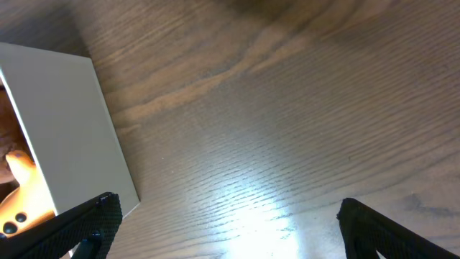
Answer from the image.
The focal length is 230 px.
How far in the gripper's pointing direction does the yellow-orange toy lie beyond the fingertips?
4.3 in

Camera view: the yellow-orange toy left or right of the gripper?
Left

